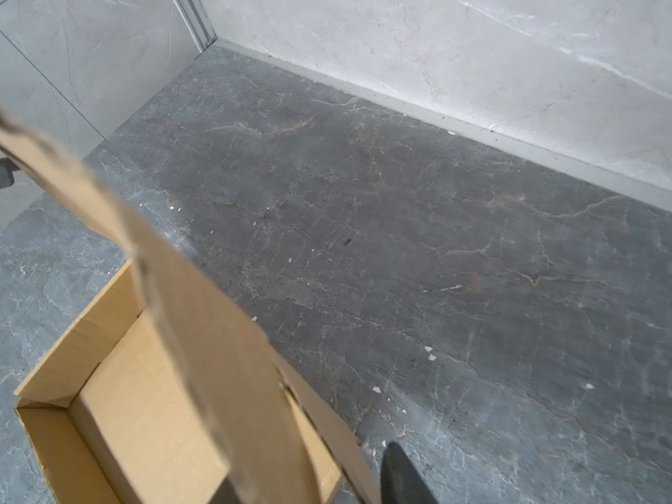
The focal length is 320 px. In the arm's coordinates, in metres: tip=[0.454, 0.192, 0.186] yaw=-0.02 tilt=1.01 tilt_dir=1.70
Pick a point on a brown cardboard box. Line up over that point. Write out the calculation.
Brown cardboard box: pixel (164, 399)
Going straight down, the gripper lands at: (371, 466)
Error right in the image ≈ -0.194 m
Error up in the image ≈ 0.056 m
Image right, in the arm's axes = (cos(yaw), sin(yaw)) = (cos(-0.02), sin(-0.02)) = (1.000, -0.020)
Image up, in the arm's axes = (-sin(yaw), cos(yaw)) = (0.020, 1.000)
Move = error right × image right + error up × image up = -0.194 × (1.000, -0.020) + 0.056 × (0.020, 1.000) = (-0.193, 0.060) m
New position = tip + move = (0.454, 0.192) + (-0.193, 0.060) = (0.261, 0.252) m
Length of the move = √((-0.193)² + 0.060²) = 0.202 m
Lined up already (within 0.02 m)? 0.202 ≥ 0.02, so no
